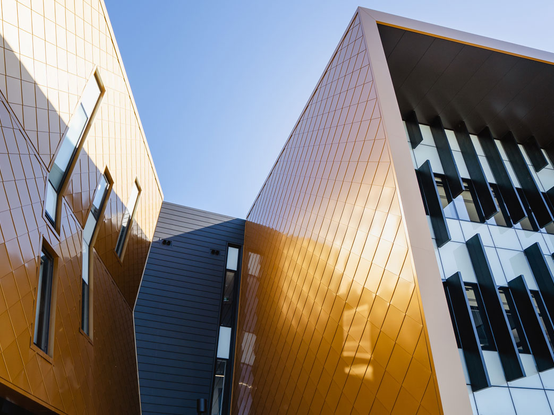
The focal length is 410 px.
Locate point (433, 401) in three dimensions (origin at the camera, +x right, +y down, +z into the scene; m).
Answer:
(1.95, 2.43, 5.12)

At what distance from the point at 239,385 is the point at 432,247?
951 cm

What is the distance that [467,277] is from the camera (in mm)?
8762

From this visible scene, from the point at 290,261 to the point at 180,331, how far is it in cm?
546

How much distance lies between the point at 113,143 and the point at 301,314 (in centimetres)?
665

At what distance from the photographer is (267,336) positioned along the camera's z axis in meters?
11.7

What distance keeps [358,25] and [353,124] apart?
2.65m

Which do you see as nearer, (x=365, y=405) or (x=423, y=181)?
(x=365, y=405)

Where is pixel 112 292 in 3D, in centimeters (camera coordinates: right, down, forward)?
(-455, 234, 1141)

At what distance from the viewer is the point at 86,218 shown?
958cm

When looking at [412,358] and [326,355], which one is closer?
[412,358]

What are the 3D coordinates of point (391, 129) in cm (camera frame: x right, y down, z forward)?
(206, -140, 735)

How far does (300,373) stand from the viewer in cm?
910

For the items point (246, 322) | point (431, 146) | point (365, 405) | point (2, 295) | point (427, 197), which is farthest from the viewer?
point (246, 322)

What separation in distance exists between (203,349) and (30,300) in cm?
909

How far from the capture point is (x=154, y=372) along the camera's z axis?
42.7ft

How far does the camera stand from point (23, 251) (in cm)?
582

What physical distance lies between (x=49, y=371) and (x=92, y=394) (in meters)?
2.52

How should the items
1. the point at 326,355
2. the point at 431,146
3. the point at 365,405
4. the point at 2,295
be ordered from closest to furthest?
the point at 2,295, the point at 365,405, the point at 326,355, the point at 431,146

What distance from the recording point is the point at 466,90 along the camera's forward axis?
11369 mm

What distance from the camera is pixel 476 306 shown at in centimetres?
850

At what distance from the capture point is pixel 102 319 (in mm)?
10194

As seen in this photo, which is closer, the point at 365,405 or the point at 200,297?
the point at 365,405
